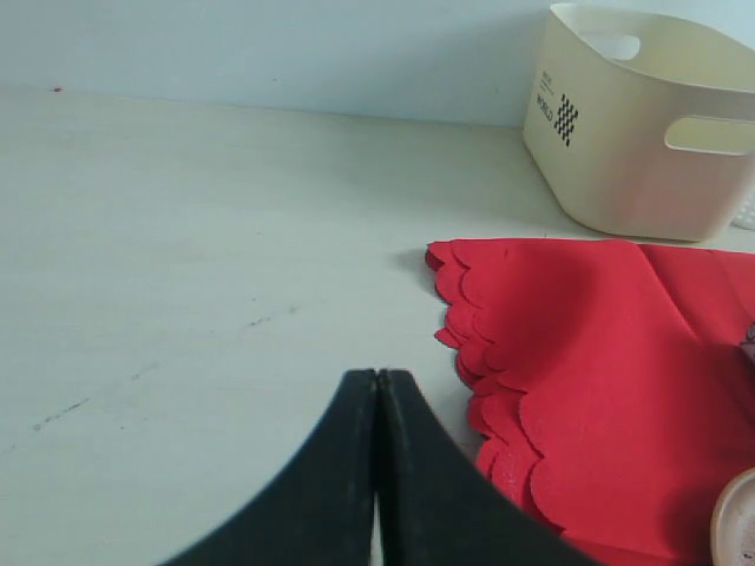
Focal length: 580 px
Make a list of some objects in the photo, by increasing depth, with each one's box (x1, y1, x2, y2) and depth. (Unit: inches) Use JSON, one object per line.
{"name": "red scalloped cloth", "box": [426, 239, 755, 566], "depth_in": 13.4}
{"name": "white plastic object", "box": [524, 4, 755, 241], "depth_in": 17.5}
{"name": "white plastic object", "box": [734, 193, 755, 230], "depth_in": 21.6}

